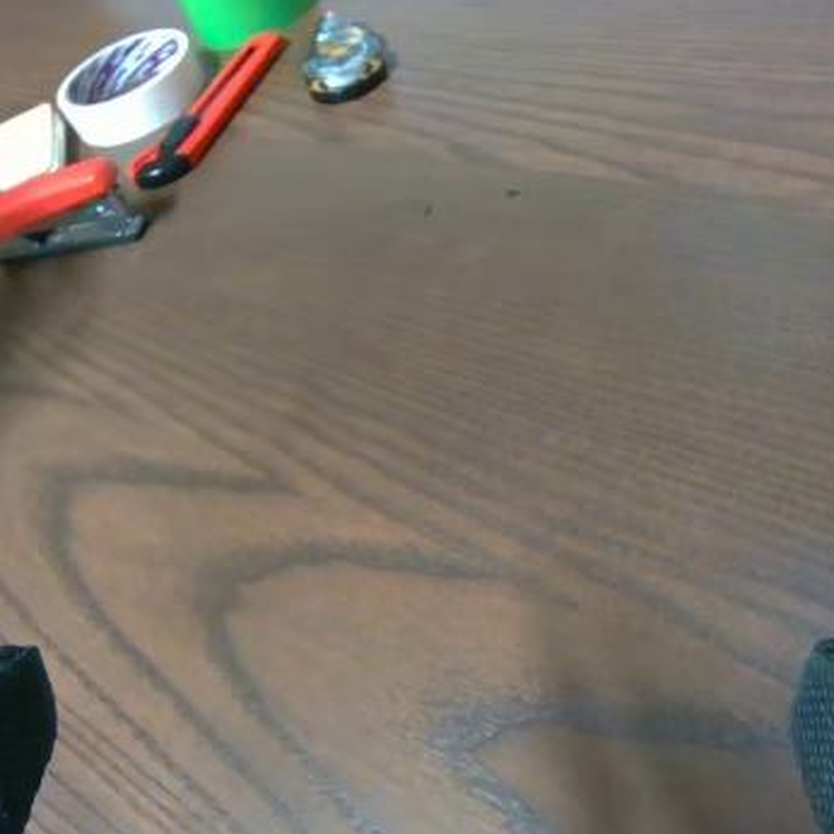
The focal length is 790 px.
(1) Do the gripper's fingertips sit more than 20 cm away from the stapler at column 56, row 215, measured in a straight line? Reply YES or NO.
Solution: YES.
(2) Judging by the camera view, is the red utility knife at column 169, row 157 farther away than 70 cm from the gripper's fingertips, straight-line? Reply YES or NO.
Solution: NO.
